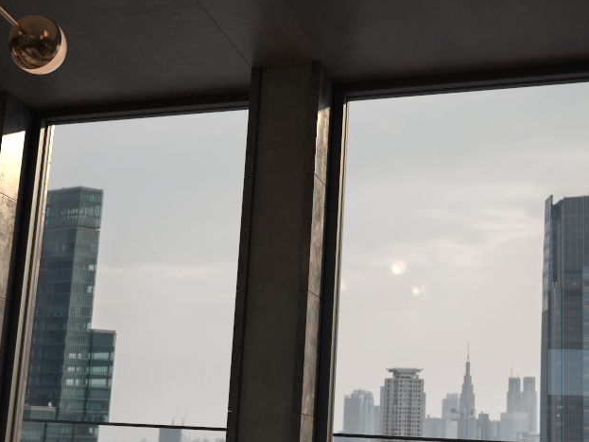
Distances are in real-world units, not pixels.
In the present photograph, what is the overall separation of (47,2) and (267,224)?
1.46 m

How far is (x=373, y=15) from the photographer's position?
395cm

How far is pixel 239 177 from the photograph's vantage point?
4.71 metres

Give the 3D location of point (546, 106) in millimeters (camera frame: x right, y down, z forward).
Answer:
(1265, -567, 4273)

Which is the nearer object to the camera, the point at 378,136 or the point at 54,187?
the point at 378,136

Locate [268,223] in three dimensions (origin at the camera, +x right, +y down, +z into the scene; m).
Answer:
(-0.13, 0.02, 4.27)

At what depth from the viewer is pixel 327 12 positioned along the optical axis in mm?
3952

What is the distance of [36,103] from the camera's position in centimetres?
516

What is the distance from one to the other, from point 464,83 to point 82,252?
234 centimetres

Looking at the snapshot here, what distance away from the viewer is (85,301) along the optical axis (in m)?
4.80

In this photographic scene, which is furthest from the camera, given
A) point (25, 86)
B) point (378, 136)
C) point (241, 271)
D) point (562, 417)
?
point (25, 86)

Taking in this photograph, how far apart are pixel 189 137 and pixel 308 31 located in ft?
3.59

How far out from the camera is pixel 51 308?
4.86 meters

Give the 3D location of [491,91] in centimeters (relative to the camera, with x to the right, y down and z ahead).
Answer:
(101, -66, 439)

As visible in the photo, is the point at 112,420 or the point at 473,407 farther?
the point at 112,420

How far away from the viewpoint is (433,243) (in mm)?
4252

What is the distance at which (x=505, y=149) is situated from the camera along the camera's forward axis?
428 centimetres

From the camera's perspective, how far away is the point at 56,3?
13.2 feet

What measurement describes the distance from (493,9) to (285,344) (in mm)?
1811

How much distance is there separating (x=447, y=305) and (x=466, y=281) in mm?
150

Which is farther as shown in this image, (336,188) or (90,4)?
(336,188)

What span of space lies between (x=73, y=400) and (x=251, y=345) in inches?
48.5

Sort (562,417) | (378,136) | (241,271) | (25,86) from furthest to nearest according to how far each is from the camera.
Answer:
(25,86)
(378,136)
(241,271)
(562,417)
